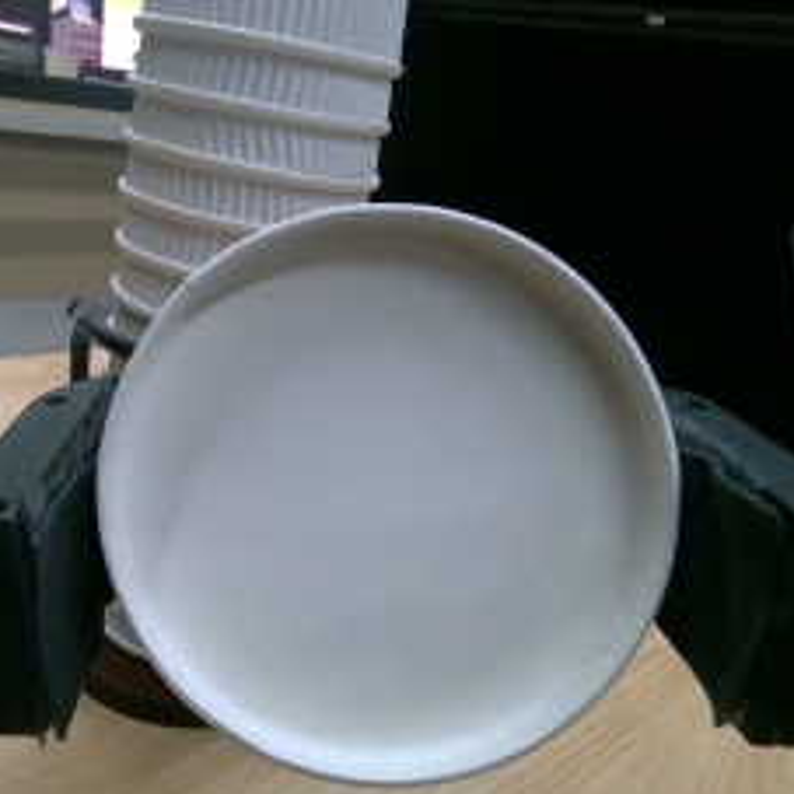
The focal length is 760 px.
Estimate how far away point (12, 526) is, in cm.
7.1
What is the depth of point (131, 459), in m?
0.091
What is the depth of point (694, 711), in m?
0.313
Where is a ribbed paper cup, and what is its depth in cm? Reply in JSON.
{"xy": [232, 61], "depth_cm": 19.3}
